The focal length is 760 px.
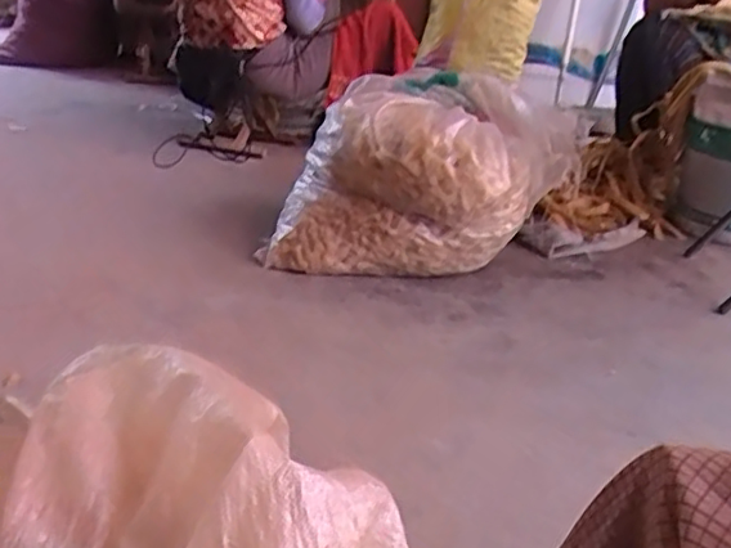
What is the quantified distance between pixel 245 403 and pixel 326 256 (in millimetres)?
891

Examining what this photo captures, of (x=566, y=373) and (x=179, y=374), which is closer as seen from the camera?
(x=179, y=374)

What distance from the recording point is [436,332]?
49.26 inches

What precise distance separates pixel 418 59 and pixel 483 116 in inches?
46.23

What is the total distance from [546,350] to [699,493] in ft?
3.065

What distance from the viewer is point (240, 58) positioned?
2.137 meters

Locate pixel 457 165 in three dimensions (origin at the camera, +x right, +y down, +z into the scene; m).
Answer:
(0.160, -0.189, 1.316)

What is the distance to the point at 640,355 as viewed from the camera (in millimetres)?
1215

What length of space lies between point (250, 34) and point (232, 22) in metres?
0.057

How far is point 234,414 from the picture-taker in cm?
50.7

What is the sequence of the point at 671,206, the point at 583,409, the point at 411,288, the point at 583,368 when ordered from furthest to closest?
the point at 671,206
the point at 411,288
the point at 583,368
the point at 583,409

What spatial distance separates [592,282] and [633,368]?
0.304 meters

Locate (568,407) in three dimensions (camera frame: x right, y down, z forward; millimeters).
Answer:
(276, 181, 1028)

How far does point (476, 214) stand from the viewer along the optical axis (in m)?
1.371

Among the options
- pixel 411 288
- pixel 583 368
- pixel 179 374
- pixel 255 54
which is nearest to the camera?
pixel 179 374

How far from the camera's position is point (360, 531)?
1.527 feet

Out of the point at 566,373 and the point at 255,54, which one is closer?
the point at 566,373

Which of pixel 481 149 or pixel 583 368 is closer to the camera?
pixel 583 368

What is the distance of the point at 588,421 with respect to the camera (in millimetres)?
1002

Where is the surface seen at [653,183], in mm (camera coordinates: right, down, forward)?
(796, -251, 2091)

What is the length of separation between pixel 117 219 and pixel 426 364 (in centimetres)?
116.7

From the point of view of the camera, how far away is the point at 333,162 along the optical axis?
4.776 feet

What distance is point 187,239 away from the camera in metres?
1.813
